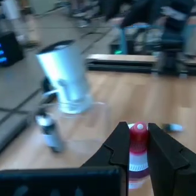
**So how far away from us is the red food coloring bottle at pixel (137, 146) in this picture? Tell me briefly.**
It's 0.3 ft away.

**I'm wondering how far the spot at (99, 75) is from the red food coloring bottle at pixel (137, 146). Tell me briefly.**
2.3 ft

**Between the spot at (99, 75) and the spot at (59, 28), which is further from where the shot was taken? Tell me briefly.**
It's the spot at (59, 28).

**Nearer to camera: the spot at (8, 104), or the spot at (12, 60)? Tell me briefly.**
the spot at (8, 104)

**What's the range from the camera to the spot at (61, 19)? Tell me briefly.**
Approximately 17.4 ft.

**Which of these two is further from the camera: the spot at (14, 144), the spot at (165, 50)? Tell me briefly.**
The spot at (165, 50) is the farther one.

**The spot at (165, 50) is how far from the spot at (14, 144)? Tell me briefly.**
Estimated: 1.8 ft.

